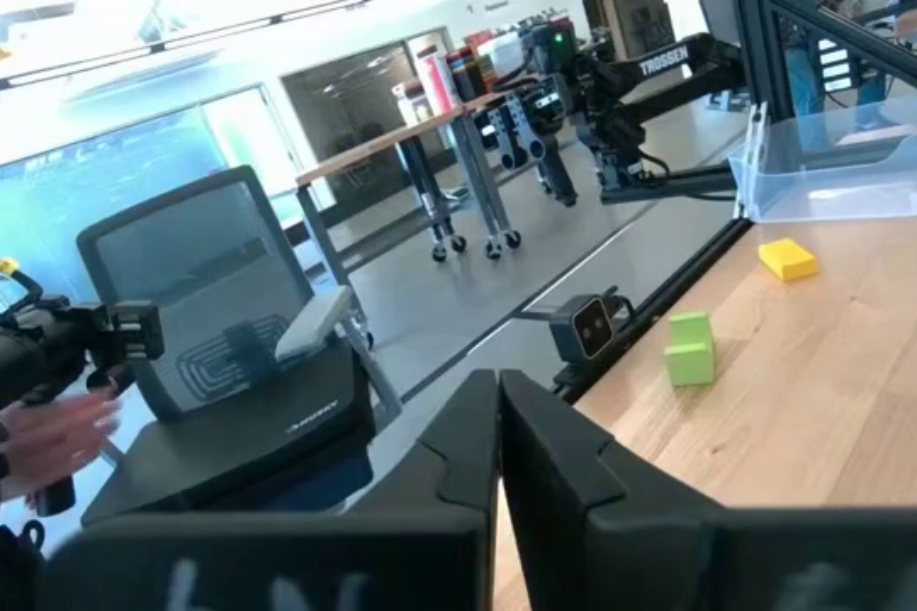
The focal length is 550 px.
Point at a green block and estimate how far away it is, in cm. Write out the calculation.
Pixel: (688, 357)
Opposite edges: (668, 366), (714, 362)
Apparent span = sqrt((714 - 668)^2 + (366 - 362)^2) = 46 px
Real span ≈ 3.3 cm
Depth = focal length * real span / apparent span = 550 * 3.3 / 46 = 39.5 cm
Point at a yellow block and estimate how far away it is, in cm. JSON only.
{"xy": [790, 262], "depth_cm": 49.6}
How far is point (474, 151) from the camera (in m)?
3.700
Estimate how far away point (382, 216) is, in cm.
419.5
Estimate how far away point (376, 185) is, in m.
4.175
